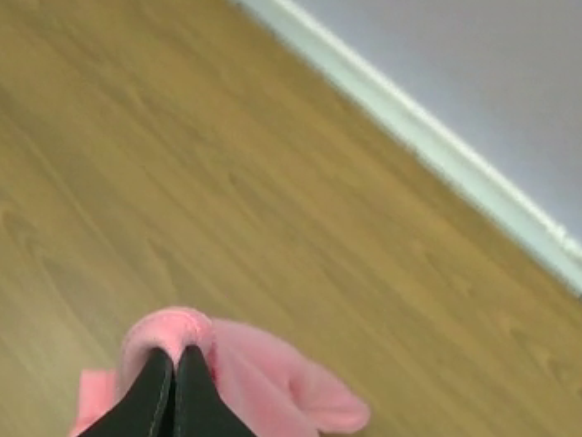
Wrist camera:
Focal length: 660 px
In this picture, how far from the camera is pixel (405, 285)?
Answer: 54.3 cm.
Along the viewing direction, how far away is pixel (57, 431)?
Answer: 44.5 cm.
Out of pixel (28, 273) and pixel (133, 106), which one is the farther away?
Answer: Pixel (133, 106).
